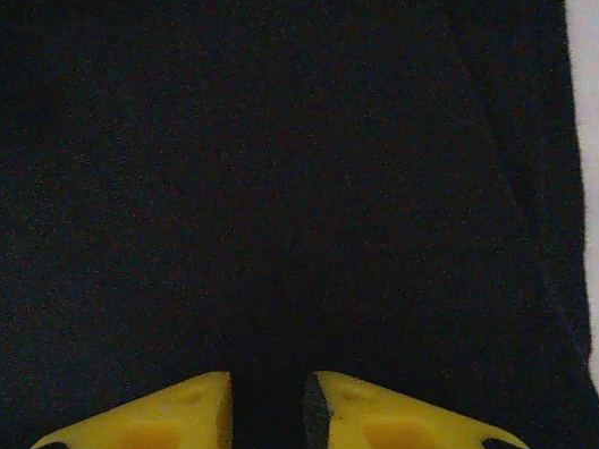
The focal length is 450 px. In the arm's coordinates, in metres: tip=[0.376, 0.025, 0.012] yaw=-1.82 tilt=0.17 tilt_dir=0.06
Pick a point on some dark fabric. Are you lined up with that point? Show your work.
Dark fabric: at (269, 169)
Spot straight below the gripper: (273, 383)
Gap right in the image: about -0.001 m
Gap up in the image: about 0.047 m
Image right, in the arm's axes = (cos(yaw), sin(yaw)) = (cos(-1.82), sin(-1.82)) = (-0.247, -0.969)
Image up, in the arm's axes = (-sin(yaw), cos(yaw)) = (0.969, -0.247)
Move = gap right * image right + gap up * image up = -0.001 * (-0.247, -0.969) + 0.047 * (0.969, -0.247) = (0.046, -0.011) m
Target = tip + move = (0.376, 0.025) + (0.046, -0.011) = (0.422, 0.014) m
Distance to move = sqrt(0.046^2 + (-0.011)^2) = 0.047 m
Lined up (within 0.02 m)? 0.047 >= 0.02, so no
